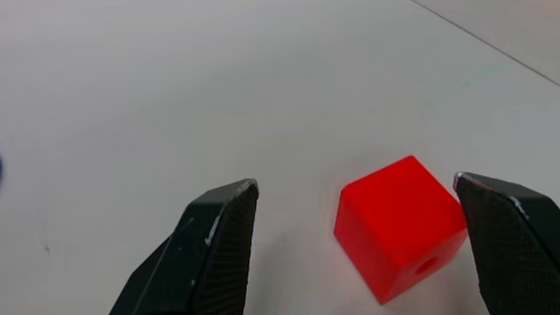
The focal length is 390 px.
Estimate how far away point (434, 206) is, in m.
0.10
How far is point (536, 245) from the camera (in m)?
0.07
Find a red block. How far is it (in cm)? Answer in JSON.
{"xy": [405, 222], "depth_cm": 10.0}
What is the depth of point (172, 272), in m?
0.06
